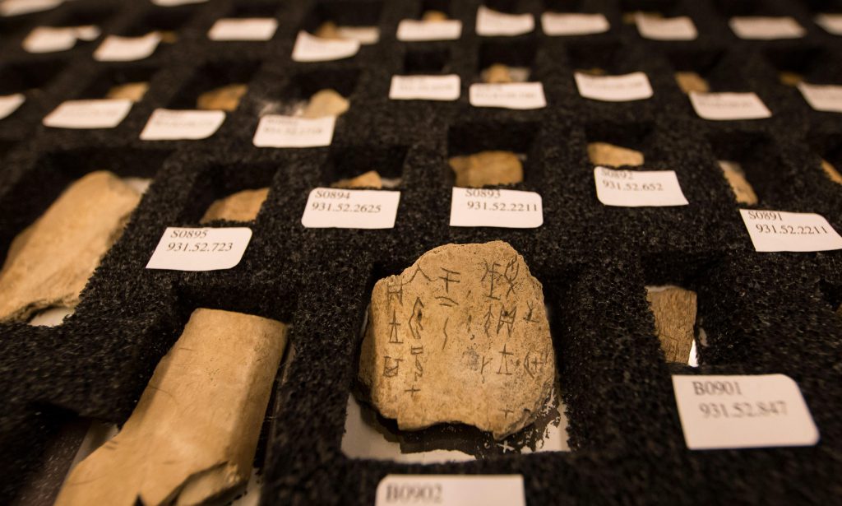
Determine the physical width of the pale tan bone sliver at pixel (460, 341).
1.8 inches

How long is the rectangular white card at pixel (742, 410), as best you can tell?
1.2 inches

